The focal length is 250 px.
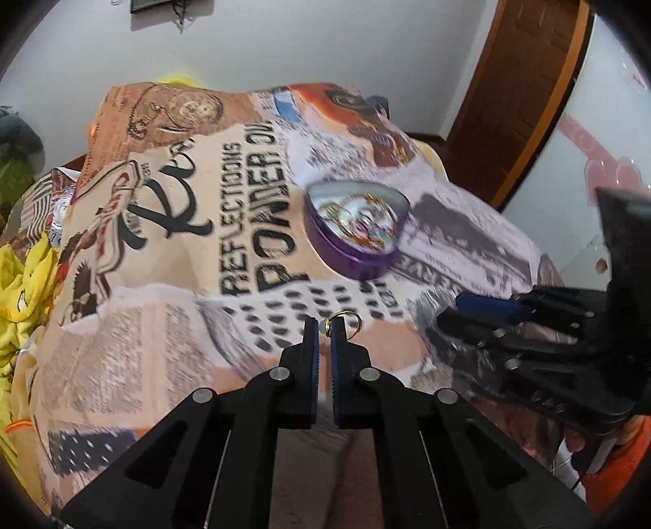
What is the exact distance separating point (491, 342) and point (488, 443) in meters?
0.09

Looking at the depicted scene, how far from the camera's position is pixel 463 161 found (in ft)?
5.74

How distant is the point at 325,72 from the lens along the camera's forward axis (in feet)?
3.74

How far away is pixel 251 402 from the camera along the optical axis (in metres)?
0.06

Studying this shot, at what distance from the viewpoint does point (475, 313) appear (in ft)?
0.47

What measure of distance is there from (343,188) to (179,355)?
198 mm

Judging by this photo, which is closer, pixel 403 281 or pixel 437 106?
pixel 403 281

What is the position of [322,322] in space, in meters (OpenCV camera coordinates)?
(-0.003, 0.041, 0.166)

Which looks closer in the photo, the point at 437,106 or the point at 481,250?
the point at 481,250

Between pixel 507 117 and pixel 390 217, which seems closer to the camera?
pixel 390 217

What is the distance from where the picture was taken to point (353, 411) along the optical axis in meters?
0.07

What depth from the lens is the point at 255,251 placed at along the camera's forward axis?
0.20m

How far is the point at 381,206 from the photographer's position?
23.0cm

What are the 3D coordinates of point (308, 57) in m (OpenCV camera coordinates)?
(-0.096, -1.120, 1.029)

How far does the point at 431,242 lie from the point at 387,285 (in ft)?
0.26

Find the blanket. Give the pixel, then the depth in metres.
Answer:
(162, 285), 0.143 metres

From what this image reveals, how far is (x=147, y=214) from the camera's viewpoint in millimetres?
185

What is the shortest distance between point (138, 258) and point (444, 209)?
32.2cm
